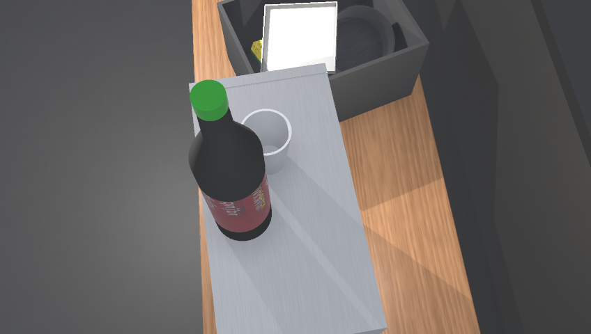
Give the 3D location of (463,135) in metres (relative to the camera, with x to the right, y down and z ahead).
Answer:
(0.486, -0.091, 1.542)

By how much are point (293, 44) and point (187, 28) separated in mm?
1135

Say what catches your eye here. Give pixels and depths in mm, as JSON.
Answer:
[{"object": "tray", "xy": [300, 35], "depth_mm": 1257}, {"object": "bottle", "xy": [228, 165], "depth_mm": 508}, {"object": "cup", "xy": [271, 136], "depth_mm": 730}]

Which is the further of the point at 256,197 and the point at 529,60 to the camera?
the point at 529,60

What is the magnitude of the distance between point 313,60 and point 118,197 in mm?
1050

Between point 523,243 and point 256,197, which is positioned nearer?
point 256,197

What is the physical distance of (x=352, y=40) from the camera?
1.35m

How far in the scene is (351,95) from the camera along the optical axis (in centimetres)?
126.6

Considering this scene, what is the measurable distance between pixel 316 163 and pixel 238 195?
0.21 meters

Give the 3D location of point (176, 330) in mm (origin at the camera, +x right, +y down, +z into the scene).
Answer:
(-391, 537, 1758)

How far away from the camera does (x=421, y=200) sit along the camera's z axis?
1.28m

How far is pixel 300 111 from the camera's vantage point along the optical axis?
775 mm

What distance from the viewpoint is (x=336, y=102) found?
1267mm

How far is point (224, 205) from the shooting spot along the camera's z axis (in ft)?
1.88

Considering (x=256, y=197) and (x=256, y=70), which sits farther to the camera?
(x=256, y=70)

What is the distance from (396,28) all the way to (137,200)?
1136 mm

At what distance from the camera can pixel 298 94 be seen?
78.7 cm

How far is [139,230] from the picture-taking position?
1.90 metres
